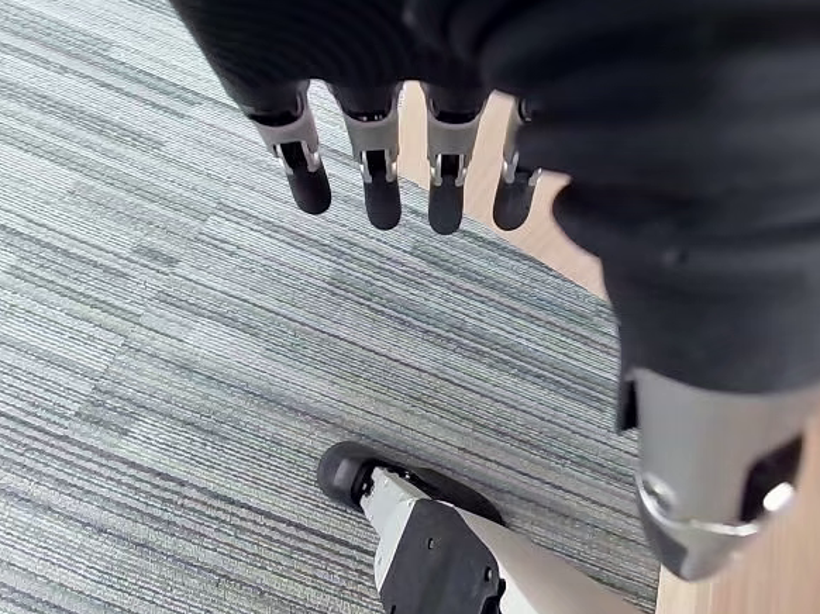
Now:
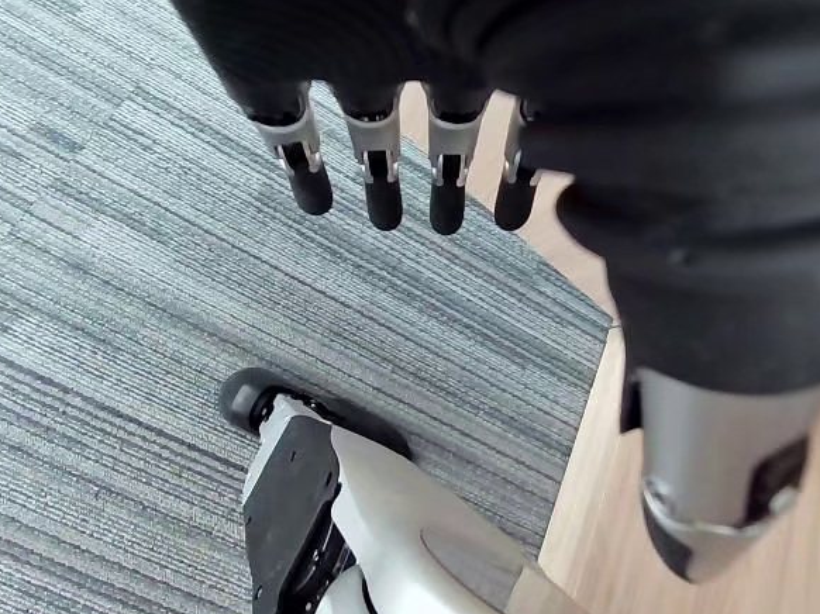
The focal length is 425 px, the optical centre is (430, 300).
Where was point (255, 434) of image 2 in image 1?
[356, 508]
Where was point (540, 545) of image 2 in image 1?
[654, 600]
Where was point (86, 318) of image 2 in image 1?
[195, 413]
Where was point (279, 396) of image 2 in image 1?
[377, 470]
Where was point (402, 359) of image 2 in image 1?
[481, 417]
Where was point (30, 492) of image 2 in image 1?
[157, 587]
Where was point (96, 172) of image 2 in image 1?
[192, 280]
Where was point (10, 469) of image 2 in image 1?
[138, 567]
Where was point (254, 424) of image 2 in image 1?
[355, 499]
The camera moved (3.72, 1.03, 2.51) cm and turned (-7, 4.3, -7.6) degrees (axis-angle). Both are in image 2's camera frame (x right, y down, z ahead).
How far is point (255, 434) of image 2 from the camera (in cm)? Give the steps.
In image 1: (356, 508)
Lens distortion: small
Corrected for the turn = (356, 508) rotated by (7, -4.3, 7.6) degrees = (304, 437)
Disparity in x = 304 - 255 = 49 px
Pixels from centre = 304 - 430 = -126 px
Depth = (focal length * move right - pixels from centre * move ahead) / disparity = (425 * 3.72 - (-126) * 2.51) / 49 = (1581 - (-316.26)) / 49 = 1897.26 / 49 = 38.7 cm
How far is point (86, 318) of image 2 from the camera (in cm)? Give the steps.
In image 1: (195, 413)
Lens distortion: small
Corrected for the turn = (195, 413) rotated by (7, -4.3, 7.6) degrees = (147, 328)
Disparity in x = 147 - 86 = 61 px
Pixels from centre = 147 - 430 = -283 px
Depth = (focal length * move right - pixels from centre * move ahead) / disparity = (425 * 3.72 - (-283) * 2.51) / 61 = (1581 - (-710.33)) / 61 = 2291.33 / 61 = 37.6 cm
